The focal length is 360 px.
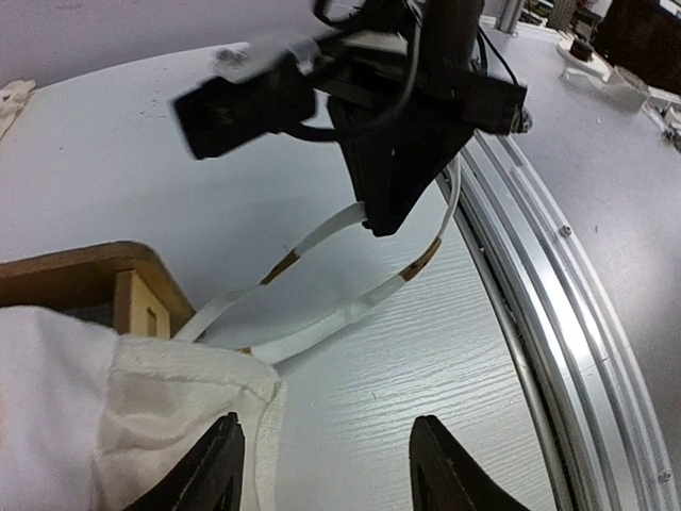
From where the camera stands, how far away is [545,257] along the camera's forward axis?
27.8 centimetres

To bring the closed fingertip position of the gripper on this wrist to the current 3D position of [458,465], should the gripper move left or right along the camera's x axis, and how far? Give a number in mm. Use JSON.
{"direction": "right", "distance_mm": 28}

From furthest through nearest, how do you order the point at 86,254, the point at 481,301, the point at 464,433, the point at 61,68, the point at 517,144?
the point at 61,68, the point at 517,144, the point at 481,301, the point at 464,433, the point at 86,254

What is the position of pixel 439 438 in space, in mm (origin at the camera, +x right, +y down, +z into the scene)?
(27, 46, 78)

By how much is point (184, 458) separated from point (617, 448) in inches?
11.70

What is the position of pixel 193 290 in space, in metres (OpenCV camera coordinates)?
(-0.103, 0.030, 0.258)

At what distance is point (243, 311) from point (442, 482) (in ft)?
0.662

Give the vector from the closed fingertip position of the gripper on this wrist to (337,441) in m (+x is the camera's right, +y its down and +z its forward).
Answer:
(0.005, 0.068, 0.114)

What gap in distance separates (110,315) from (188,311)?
0.053 meters

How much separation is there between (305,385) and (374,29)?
0.210 metres

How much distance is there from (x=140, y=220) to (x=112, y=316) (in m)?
0.152

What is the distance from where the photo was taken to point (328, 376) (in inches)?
9.07

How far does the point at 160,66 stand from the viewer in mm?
435

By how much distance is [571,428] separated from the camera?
0.203m

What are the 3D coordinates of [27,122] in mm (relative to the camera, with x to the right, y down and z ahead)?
(-434, -181, 370)

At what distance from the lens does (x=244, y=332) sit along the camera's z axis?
0.243 metres

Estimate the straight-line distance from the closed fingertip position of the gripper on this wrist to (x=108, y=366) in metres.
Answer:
0.084

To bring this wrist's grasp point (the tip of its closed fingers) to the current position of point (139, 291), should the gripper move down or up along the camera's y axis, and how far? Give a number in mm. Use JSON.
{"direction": "up", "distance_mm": 33}

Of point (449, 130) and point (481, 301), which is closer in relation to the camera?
point (449, 130)

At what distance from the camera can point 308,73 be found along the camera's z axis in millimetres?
129

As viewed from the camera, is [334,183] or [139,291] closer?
[139,291]

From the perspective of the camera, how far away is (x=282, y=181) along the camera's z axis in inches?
12.60

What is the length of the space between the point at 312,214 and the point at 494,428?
0.219 meters

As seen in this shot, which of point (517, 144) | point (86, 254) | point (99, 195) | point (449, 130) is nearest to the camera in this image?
point (86, 254)

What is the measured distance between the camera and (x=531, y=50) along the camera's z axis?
0.525 m

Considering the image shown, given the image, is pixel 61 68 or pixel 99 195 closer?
pixel 99 195

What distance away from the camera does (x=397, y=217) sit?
0.670 ft
